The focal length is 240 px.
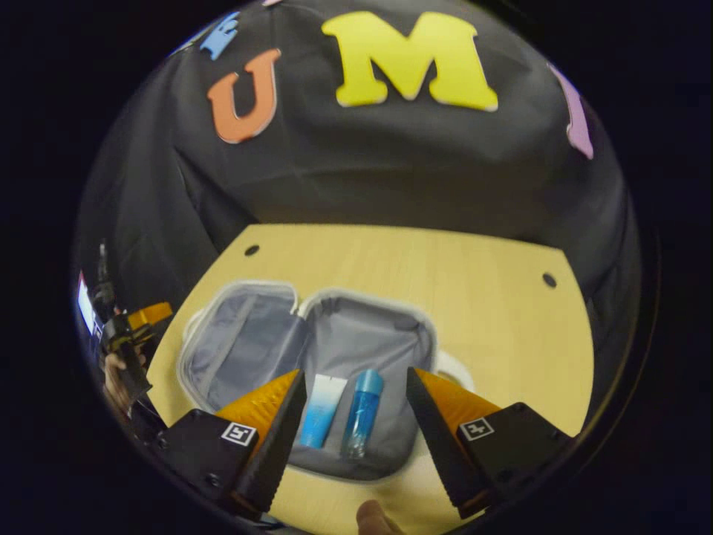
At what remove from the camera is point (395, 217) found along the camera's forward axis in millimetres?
626

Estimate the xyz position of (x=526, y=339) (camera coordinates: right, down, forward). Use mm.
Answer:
(285, 127, 319)

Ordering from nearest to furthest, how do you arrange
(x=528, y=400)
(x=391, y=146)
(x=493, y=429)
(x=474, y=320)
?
(x=493, y=429)
(x=528, y=400)
(x=474, y=320)
(x=391, y=146)

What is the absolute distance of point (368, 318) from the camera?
1.233ft

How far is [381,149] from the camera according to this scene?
497 millimetres

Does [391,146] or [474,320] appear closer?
[474,320]

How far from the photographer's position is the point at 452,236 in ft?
1.789

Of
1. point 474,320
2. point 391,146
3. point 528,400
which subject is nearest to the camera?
point 528,400

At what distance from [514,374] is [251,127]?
86.1cm

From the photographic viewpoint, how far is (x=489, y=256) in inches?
18.56

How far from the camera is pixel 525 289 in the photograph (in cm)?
39.4

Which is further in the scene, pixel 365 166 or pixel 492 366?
pixel 365 166

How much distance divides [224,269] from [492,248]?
2.207 feet

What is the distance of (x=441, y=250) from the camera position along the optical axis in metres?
0.513

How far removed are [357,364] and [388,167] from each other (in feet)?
1.559

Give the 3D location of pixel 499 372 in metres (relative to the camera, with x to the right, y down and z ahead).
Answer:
(0.218, 0.173, 0.289)

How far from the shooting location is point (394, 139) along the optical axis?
47.1cm

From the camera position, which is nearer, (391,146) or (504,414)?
(504,414)

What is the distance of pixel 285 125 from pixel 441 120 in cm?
38.0

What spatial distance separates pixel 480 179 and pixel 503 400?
516 mm

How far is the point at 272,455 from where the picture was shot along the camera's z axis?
0.210ft

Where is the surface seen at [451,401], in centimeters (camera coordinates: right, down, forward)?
(4.8, 7.4, 9.7)

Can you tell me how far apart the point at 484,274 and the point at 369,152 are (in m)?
0.392
